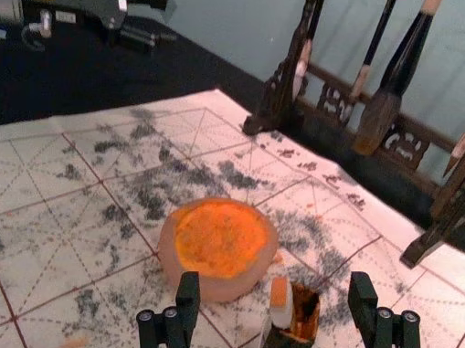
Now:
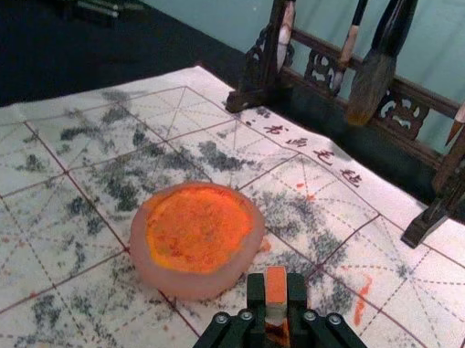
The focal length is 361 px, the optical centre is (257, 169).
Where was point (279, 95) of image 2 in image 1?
[291, 122]
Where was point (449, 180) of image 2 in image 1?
[445, 208]
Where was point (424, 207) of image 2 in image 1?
[422, 232]
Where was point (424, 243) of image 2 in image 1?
[421, 264]
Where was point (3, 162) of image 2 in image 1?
[45, 169]
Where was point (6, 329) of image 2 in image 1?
[55, 316]
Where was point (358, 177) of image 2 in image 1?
[363, 201]
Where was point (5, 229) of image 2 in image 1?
[50, 230]
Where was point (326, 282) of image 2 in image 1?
[332, 294]
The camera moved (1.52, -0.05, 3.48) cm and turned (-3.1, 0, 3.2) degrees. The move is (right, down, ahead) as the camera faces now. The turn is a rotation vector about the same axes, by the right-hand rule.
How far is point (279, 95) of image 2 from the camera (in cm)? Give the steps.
In image 1: (291, 122)
Lens distortion: small
Corrected for the turn = (291, 122) rotated by (3.1, 0, -3.2) degrees = (288, 100)
Disparity in x = 288 - 279 = 9 px, too small to triangulate
Depth by eye ≈ 47.6 cm
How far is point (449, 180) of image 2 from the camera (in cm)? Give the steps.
In image 1: (445, 208)
Lens distortion: small
Corrected for the turn = (445, 208) rotated by (3.1, 0, -3.2) degrees = (446, 178)
Disparity in x = 446 - 449 = -3 px, too small to triangulate
Depth by eye ≈ 28.5 cm
